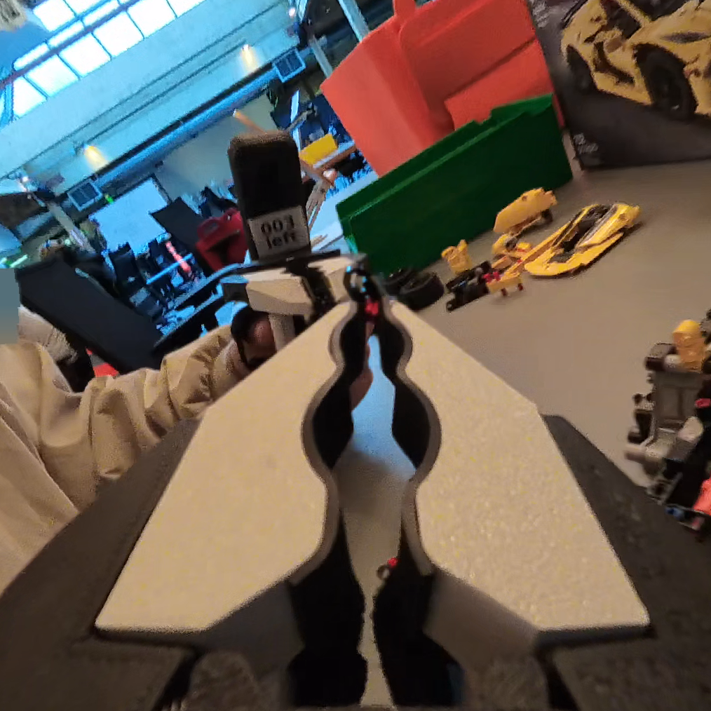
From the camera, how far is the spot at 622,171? Estimated at 24.4 inches.
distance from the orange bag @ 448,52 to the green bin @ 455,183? 11.1 inches or so.
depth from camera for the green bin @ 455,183 I'd say 26.4 inches.
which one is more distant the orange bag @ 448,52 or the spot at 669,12 I'd go with the orange bag @ 448,52.
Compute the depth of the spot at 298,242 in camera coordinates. The depth is 16.1 inches.
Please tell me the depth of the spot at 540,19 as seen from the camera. The spot at 540,19 sits about 24.3 inches away.
